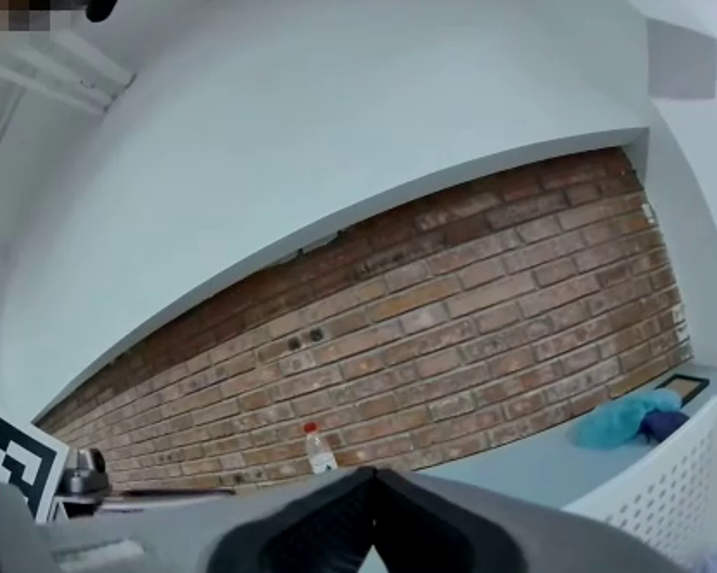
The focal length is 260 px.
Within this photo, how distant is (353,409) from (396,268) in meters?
0.392

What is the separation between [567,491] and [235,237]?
0.902 meters

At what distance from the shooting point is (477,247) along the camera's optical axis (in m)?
0.632

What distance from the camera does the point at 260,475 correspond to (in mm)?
674

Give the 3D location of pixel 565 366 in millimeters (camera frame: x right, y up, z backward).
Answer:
(530, -184, -533)

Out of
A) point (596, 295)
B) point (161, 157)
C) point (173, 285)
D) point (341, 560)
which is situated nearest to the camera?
point (341, 560)

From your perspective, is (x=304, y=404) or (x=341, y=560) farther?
(x=304, y=404)

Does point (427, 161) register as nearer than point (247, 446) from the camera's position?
Yes

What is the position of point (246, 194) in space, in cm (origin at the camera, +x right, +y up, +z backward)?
(-28.7, 24.5, -65.3)

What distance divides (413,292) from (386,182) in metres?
0.270

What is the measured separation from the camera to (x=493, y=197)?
0.641 meters

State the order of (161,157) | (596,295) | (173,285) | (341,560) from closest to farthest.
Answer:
(341,560) → (596,295) → (173,285) → (161,157)

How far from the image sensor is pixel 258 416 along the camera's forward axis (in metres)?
0.703

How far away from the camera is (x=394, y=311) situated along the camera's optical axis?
65.7 cm

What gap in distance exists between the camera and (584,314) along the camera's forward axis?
54.1 cm

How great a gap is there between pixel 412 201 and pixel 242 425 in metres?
0.832

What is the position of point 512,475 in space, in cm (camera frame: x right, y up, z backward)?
(32.8, -38.7, -40.5)

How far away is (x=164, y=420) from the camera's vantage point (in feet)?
2.615

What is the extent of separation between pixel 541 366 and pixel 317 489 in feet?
2.247

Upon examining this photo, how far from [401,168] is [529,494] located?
713 mm

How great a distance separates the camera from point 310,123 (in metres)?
0.641

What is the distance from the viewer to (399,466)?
23.08 inches

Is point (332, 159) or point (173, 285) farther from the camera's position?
point (173, 285)
